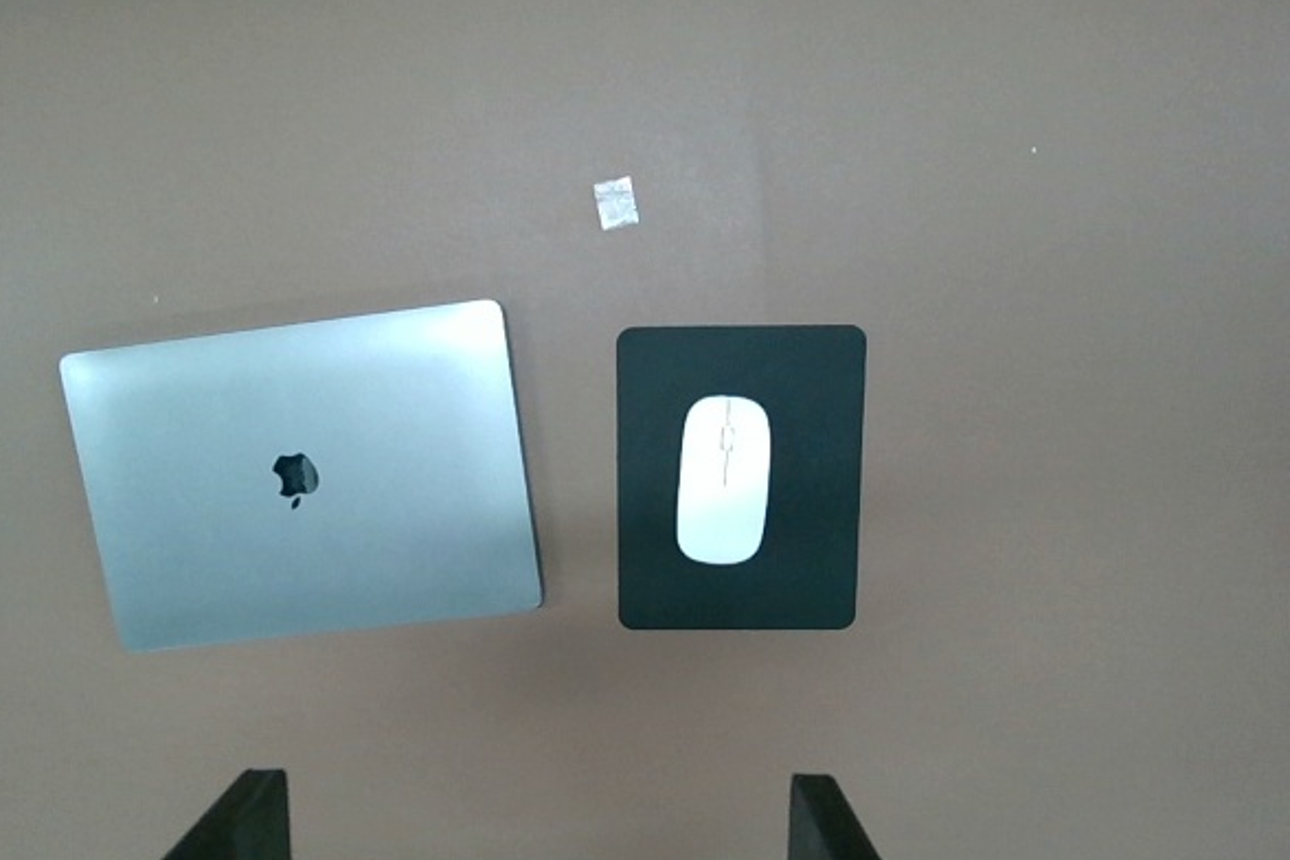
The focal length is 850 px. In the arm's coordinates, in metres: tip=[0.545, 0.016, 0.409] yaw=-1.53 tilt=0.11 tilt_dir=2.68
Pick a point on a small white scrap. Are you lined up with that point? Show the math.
Small white scrap: at (617, 200)
Going straight down, the gripper lands at: (612, 450)
Error right in the picture ≈ 0.006 m
Error up in the picture ≈ 0.161 m
Picture right, in the arm's axes = (cos(yaw), sin(yaw)) = (cos(-1.53), sin(-1.53)) = (0.041, -0.999)
Picture up, in the arm's axes = (-sin(yaw), cos(yaw)) = (0.999, 0.041)
Move = error right · picture right + error up · picture up = 0.006 · (0.041, -0.999) + 0.161 · (0.999, 0.041) = (0.161, 0.001) m
Target = tip + move = (0.545, 0.016) + (0.161, 0.001) = (0.706, 0.017) m
Length of the move = √(0.161² + 0.001²) = 0.161 m
Lined up (within 0.02 m)? 0.161 ≥ 0.02, so no
